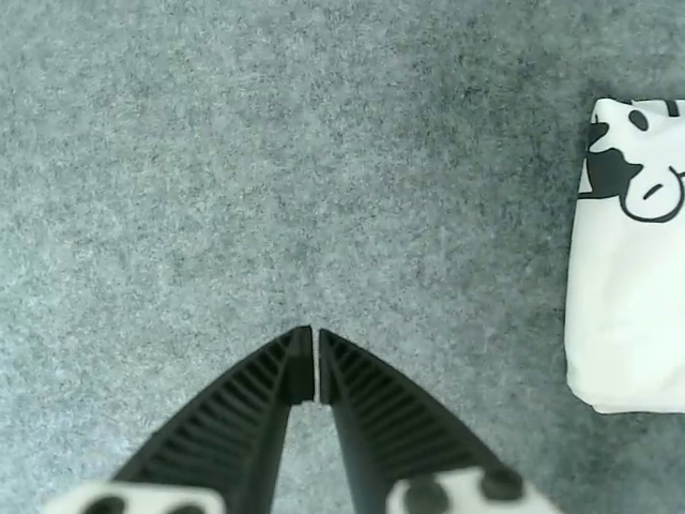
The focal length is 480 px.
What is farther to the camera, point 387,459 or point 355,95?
point 355,95

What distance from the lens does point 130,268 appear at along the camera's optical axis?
279mm

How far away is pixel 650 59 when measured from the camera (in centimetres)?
24.2

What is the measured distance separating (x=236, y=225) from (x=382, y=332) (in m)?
0.10

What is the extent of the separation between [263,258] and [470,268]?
0.11 m

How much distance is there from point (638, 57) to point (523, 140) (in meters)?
0.07

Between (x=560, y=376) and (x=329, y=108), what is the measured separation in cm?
18.8

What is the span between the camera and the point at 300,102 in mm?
262

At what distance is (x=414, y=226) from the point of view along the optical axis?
0.26 meters

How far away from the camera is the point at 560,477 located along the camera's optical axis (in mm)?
260

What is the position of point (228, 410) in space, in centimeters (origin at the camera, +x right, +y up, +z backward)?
(-2.3, -3.1, -9.8)

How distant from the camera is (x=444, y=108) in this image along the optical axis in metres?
0.25

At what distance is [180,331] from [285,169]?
110 mm

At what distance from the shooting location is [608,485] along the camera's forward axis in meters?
0.26

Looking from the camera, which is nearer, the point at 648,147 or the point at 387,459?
the point at 387,459

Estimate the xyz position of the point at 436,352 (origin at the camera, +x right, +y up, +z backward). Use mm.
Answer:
(52, -52, -263)

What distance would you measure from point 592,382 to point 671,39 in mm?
178

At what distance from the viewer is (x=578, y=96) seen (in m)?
0.25

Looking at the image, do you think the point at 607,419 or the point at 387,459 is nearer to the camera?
the point at 387,459

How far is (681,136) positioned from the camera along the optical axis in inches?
9.19

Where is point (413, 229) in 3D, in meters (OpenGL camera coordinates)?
(0.039, 0.015, -0.260)

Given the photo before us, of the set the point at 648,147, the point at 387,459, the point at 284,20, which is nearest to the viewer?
the point at 387,459

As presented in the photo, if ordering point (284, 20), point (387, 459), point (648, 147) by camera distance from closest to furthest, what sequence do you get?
point (387, 459) → point (648, 147) → point (284, 20)
